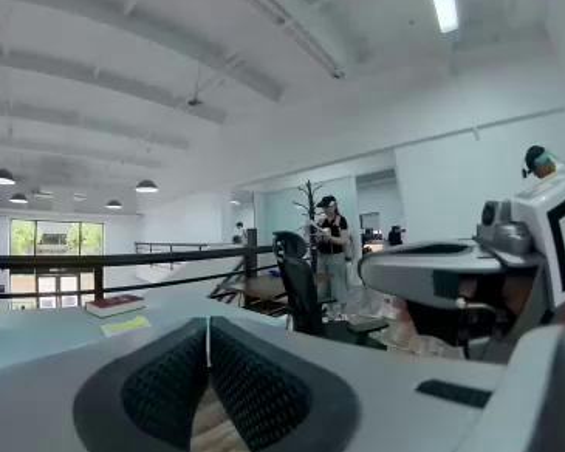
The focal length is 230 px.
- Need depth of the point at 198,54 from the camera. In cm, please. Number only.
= 265.3
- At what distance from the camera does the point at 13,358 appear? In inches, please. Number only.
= 14.4
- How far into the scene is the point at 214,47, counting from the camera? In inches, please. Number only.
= 107.9
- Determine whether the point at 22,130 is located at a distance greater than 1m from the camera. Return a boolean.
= true
